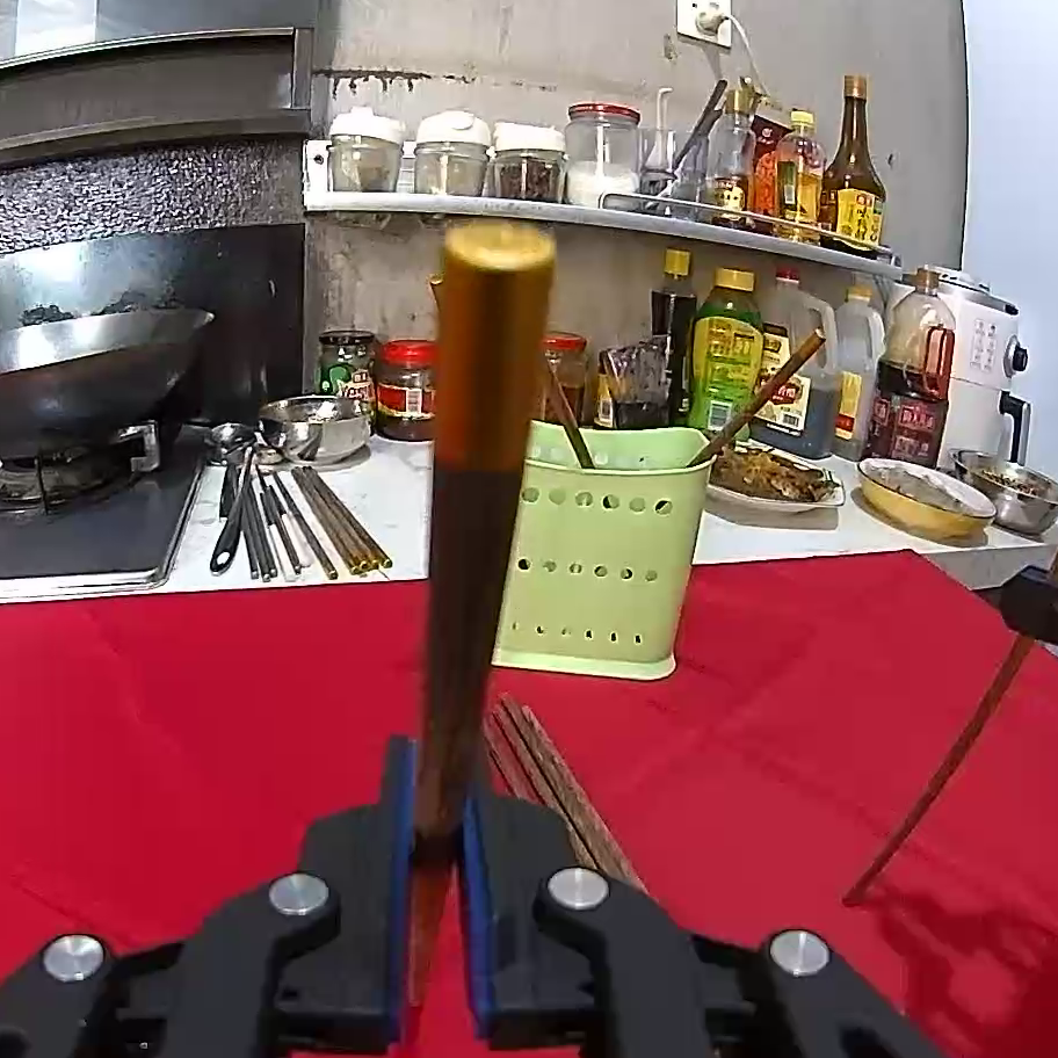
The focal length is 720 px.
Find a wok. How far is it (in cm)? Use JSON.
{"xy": [56, 385], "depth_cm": 48.8}
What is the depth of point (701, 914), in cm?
25.6
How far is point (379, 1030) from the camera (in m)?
0.065
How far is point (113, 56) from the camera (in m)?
0.591
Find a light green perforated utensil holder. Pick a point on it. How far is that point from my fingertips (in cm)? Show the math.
Where the fingertips would meet: pixel (424, 770), depth ≈ 13.1 cm
Light green perforated utensil holder: pixel (603, 542), depth ≈ 37.5 cm
Forward = object depth - fingertip depth = 37.5 - 13.1 = 24.4 cm
Right of the fingertips ≈ 9.6 cm
Down from the fingertips ≈ -5.7 cm
Total distance = √(forward² + right² + down²) = √(24.4² + 9.6² + (-5.7)²) = 26.8 cm
